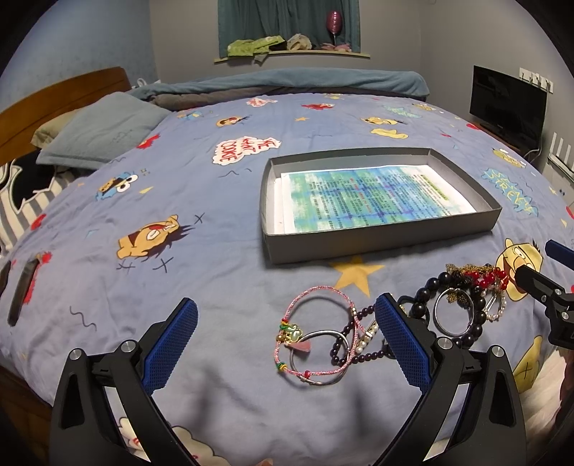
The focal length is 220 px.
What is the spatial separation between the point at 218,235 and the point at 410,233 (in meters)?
0.206

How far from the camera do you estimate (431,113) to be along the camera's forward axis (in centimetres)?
70.4

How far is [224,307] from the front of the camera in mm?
180

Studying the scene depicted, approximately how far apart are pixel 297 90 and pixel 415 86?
28.63 inches

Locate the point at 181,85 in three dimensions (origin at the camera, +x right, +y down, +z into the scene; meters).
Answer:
(-0.613, -0.876, 0.951)

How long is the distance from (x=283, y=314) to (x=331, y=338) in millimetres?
45

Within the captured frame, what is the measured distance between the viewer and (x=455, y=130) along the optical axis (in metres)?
0.544

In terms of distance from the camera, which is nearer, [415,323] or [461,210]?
[415,323]

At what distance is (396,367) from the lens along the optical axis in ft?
0.459

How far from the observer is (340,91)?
100.9cm

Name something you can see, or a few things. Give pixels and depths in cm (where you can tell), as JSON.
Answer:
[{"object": "blue cartoon-print sheet", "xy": [179, 286], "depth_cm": 19.1}, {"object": "shallow grey box", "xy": [380, 244], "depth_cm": 19.7}, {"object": "pink cord bracelet", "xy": [316, 322]}]

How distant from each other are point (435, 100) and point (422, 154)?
2196 millimetres

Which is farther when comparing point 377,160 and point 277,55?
point 277,55

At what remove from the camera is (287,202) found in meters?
0.286

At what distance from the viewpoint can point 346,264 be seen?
20.2cm

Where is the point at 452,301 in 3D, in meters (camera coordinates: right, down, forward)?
(0.162, 0.063, 0.165)

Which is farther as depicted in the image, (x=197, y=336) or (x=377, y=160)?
(x=377, y=160)

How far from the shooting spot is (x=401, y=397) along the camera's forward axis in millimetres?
120
